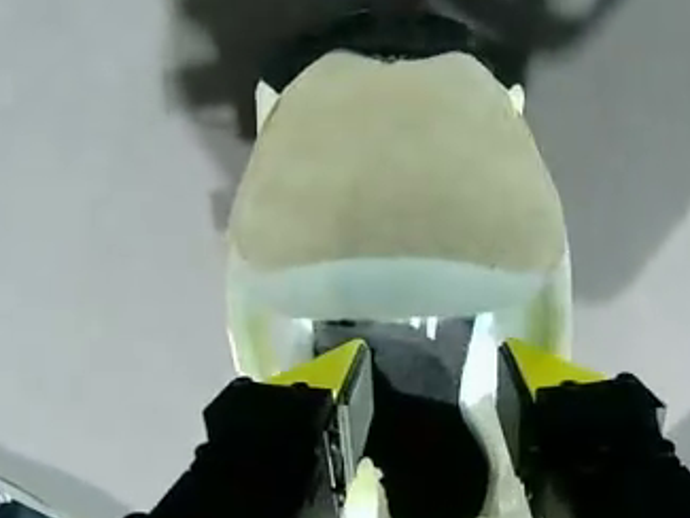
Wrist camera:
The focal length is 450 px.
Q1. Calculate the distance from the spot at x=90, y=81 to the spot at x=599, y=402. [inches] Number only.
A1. 7.9

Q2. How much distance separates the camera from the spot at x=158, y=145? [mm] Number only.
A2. 166

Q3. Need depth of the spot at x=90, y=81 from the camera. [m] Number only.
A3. 0.155

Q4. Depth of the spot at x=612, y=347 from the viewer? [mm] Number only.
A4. 206

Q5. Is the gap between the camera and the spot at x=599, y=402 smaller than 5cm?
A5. No.

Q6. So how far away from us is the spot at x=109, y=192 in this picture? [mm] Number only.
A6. 178

